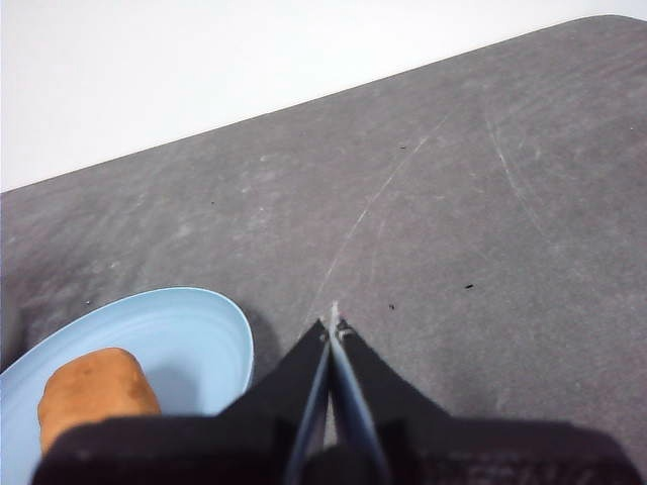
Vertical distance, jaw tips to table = 4.7 inches
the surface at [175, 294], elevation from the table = 0.9 inches
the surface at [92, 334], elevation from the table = 0.6 inches
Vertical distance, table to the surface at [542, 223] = 0.0 inches
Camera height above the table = 8.4 inches
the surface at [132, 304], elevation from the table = 0.9 inches
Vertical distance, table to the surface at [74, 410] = 2.3 inches
